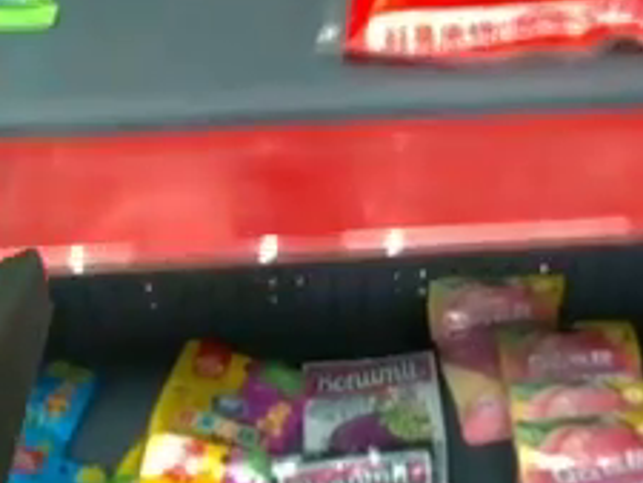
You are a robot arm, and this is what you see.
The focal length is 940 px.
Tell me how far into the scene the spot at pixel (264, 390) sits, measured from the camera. I'd estimate 72.4 centimetres.
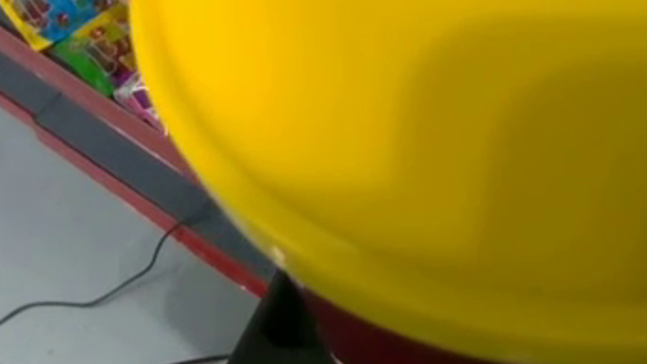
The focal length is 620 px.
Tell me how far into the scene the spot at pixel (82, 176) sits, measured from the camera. I'd estimate 137.9 centimetres.
